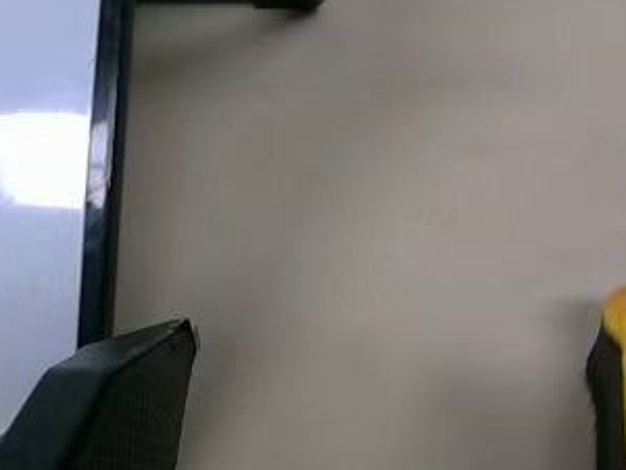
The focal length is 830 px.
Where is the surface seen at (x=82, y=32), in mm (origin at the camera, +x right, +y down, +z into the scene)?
(-42, -37, 156)

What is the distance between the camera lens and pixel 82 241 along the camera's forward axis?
15.2 cm

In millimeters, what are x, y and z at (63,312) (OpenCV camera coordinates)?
(-45, 14, 151)

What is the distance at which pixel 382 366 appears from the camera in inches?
7.71

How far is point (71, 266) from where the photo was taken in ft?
0.498

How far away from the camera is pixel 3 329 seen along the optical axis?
154mm

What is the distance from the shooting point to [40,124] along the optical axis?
0.157 meters

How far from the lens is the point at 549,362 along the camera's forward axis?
7.62 inches

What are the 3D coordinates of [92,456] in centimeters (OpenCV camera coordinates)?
(-1.8, 1.9, 7.0)

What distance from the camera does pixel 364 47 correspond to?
0.737ft

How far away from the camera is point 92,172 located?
0.502ft

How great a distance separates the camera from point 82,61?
15.6 centimetres

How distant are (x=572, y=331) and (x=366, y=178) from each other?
64mm

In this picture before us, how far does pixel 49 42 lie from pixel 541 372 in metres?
0.129
